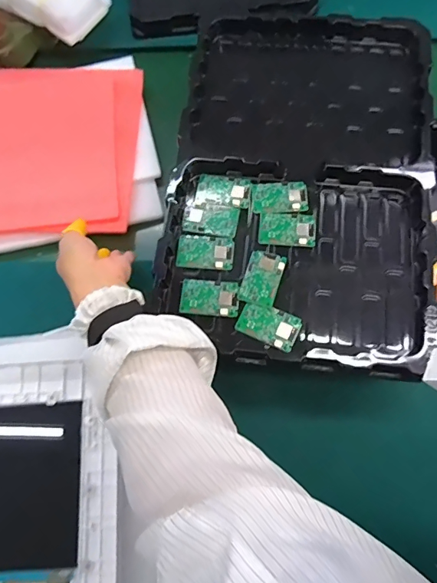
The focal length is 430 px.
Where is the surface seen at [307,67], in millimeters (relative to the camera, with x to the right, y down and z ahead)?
(118, -297, 588)

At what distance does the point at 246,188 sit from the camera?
1.726 ft

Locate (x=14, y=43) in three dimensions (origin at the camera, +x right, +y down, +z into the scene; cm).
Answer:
(-31.0, -37.6, 68.6)

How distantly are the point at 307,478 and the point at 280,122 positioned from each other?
43.0cm

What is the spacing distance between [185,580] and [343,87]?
57.6 cm

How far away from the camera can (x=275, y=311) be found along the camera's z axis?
0.47 meters

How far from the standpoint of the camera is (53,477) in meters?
0.50

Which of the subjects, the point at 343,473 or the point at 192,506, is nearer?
the point at 192,506

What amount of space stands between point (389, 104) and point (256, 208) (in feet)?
0.73

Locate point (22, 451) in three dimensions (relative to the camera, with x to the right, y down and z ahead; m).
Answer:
(-0.232, 0.190, 0.508)

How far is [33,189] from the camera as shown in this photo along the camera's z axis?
61.1 cm

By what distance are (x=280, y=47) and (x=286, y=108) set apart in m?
0.11

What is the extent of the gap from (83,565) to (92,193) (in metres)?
0.46

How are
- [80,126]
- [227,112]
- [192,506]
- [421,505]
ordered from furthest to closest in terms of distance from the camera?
[80,126] → [227,112] → [421,505] → [192,506]

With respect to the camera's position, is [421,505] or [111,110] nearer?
[421,505]

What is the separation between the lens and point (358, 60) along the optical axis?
0.59 metres

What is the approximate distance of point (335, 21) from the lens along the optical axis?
1.888ft

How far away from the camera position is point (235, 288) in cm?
48.3

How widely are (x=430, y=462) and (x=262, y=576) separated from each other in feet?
1.04

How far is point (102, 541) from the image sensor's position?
42.3 cm

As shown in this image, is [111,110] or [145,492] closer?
[145,492]

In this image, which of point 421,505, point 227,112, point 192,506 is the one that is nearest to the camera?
point 192,506

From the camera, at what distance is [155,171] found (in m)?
0.63
